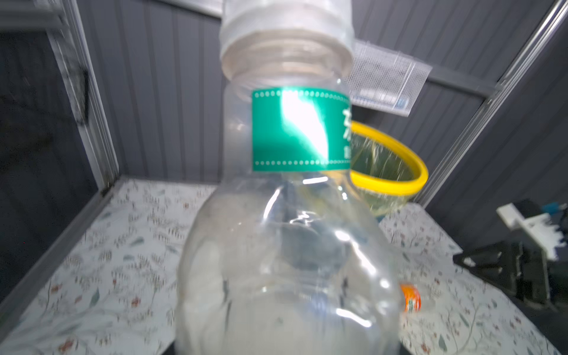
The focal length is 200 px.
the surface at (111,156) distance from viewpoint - 59.4 cm
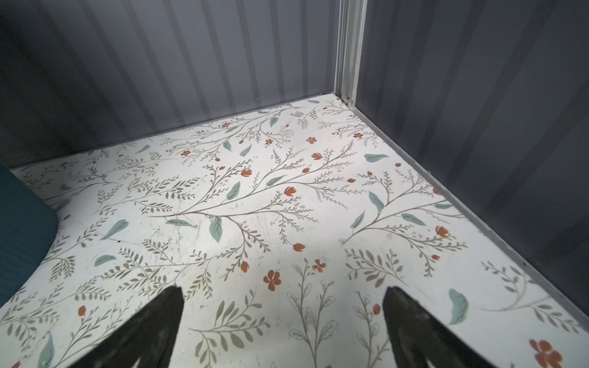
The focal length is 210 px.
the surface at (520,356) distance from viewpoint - 14.1 cm
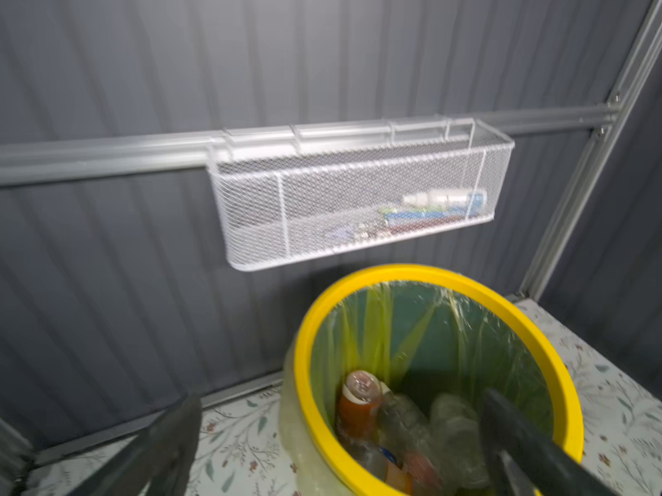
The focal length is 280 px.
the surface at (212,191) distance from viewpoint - 39.3 cm
